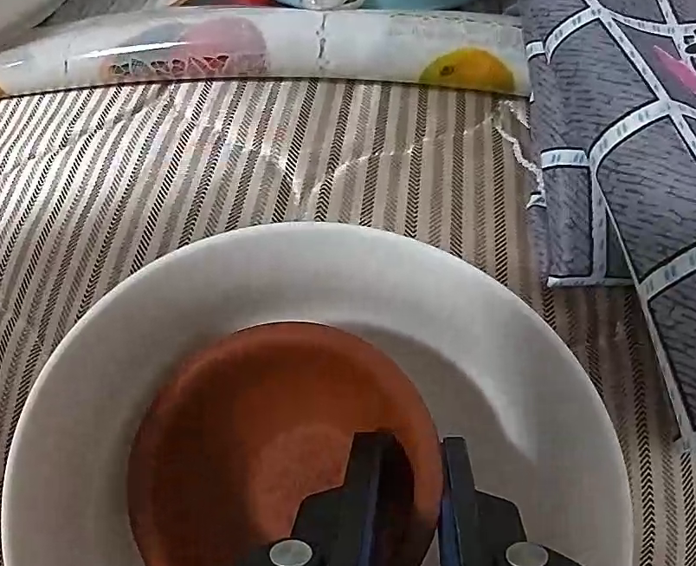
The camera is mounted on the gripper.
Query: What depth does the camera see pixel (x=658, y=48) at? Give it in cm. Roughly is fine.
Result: 15 cm
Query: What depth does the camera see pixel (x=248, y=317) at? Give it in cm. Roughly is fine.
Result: 12 cm
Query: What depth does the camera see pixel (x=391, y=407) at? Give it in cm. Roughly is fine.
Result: 10 cm
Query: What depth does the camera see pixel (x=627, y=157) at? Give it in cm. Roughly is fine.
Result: 13 cm
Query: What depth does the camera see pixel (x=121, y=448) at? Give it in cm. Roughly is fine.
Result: 11 cm
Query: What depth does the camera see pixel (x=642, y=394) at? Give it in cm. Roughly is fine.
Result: 15 cm
